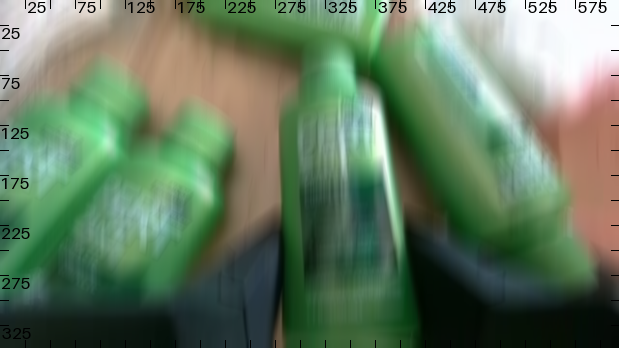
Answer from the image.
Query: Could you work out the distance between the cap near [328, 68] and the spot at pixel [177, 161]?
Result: 2.3 inches
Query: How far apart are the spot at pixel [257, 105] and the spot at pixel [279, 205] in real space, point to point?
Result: 1.7 inches
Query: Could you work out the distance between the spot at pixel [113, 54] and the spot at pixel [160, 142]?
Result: 2.5 inches
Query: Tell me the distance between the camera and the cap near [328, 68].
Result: 4.2 inches
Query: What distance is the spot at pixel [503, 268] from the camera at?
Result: 2.7 inches
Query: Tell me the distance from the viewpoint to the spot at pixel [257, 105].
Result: 5.0 inches
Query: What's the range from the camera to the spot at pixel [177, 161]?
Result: 3.8 inches
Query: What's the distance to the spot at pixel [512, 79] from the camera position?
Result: 4.6 inches
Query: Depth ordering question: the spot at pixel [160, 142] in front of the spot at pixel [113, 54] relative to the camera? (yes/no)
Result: yes
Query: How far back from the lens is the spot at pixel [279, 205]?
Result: 4.5 inches
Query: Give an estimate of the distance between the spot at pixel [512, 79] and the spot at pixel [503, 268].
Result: 3.2 inches
